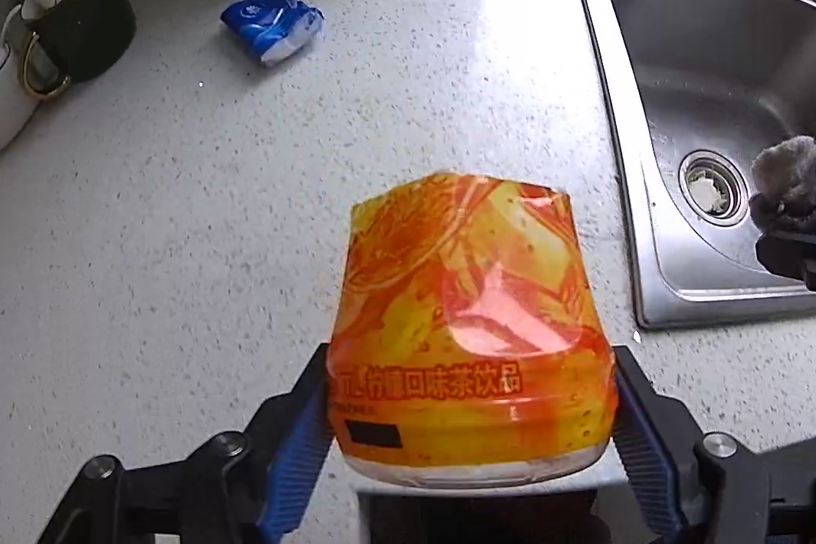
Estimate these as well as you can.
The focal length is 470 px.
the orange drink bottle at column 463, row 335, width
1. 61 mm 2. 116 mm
1
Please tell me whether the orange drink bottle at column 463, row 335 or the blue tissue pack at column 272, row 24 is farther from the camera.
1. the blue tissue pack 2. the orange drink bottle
1
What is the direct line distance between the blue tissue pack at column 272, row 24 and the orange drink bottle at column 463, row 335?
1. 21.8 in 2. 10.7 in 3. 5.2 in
2
